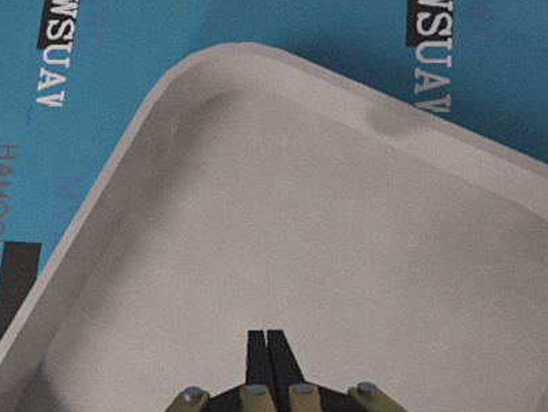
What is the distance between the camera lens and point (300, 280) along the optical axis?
0.235m

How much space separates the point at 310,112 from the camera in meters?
0.256

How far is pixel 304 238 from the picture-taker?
0.787ft

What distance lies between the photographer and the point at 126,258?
0.245m

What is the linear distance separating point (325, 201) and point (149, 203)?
9.3 centimetres

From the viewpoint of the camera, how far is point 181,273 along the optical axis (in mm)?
240

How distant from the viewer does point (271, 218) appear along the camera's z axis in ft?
0.799

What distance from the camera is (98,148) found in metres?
0.264

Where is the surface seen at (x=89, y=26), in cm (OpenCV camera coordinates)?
(-11.0, -10.6, 28.4)

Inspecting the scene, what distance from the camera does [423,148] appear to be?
0.233 meters

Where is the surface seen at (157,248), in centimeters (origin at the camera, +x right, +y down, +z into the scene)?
(-6.1, 2.3, 24.5)

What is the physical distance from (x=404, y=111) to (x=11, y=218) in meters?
0.215

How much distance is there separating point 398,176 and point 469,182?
33 mm
